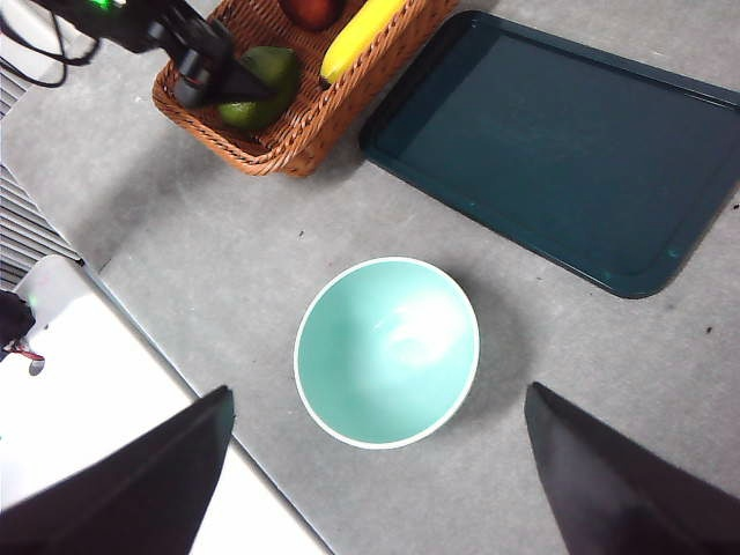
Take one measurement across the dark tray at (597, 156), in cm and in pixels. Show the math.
True size ≈ 26.6 cm
Opposite edges: (419, 58), (714, 213)
Size in the image = √((714 - 419)² + (213 - 58)²) = 333 px
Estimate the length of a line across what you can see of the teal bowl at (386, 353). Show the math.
True size ≈ 11.8 cm
Opposite edges: (386, 258), (386, 448)
Size in the image = 448 - 258 = 190 px
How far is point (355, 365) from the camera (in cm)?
36.5
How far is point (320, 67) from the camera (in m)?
0.494
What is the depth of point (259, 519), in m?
0.362
